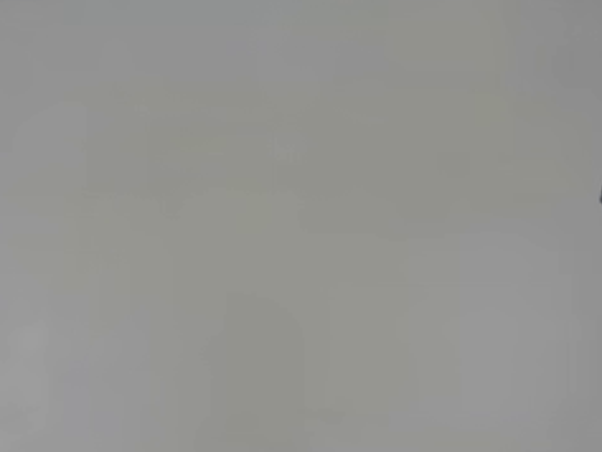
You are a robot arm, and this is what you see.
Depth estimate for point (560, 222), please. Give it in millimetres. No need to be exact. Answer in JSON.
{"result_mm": 324}
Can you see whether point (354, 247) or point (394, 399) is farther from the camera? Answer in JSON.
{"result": "point (354, 247)"}
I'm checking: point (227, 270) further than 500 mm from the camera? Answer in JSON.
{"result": false}
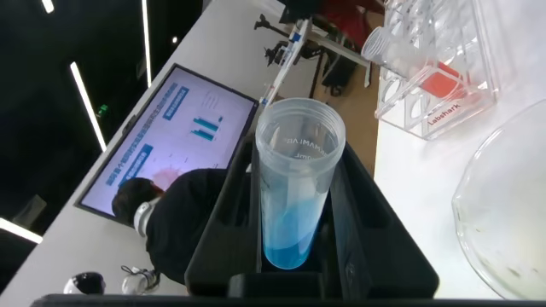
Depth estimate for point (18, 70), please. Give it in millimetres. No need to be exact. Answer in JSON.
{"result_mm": 3392}
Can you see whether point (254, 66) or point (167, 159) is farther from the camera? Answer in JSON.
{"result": "point (254, 66)"}
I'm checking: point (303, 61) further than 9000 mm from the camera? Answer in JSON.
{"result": false}
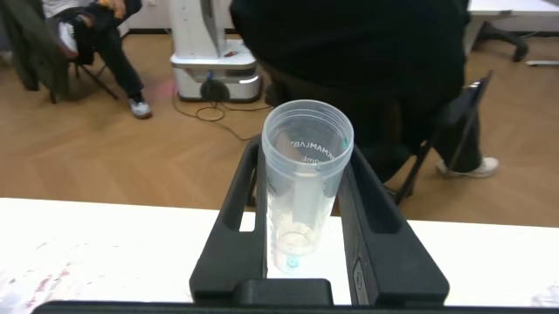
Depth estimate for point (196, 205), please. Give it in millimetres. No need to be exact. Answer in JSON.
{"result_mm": 1311}
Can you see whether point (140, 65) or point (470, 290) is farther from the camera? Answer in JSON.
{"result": "point (140, 65)"}
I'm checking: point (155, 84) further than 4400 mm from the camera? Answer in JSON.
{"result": false}
